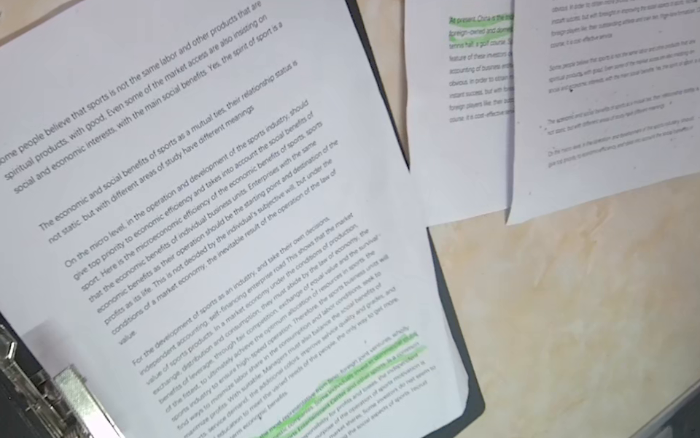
Is the surface at (420,267) further away from the camera than the surface at (656,236)? Answer yes or no. no
From the camera, how far is the surface at (326,171)? (Unit: cm) 26.5 cm
distance camera the surface at (52,71)
(Unit: cm) 18.3 cm
How far into the scene is the surface at (523,161), counting from the camera? (Unit: cm) 34.4 cm
Does the surface at (599,373) fall at a range of less than 91 cm from the camera? Answer yes or no. yes
